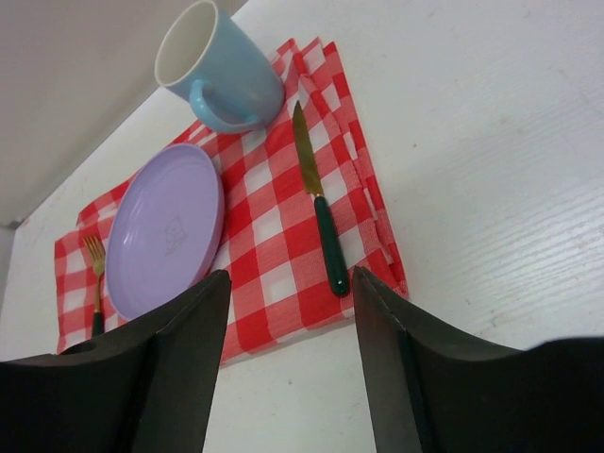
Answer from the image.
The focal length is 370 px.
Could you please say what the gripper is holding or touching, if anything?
The gripper doesn't appear to be holding anything, as its fingers are open with nothing gripped between them.

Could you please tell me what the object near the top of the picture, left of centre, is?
It is a light blue mug with a handle.

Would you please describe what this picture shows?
A black two-fingered gripper is over a white surface where a purple plate, a fork, a knife and a light blue mug are set out on a red and white checked cloth.

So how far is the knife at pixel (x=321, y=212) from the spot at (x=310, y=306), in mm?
71

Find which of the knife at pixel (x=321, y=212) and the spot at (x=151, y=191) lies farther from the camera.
spot at (x=151, y=191)

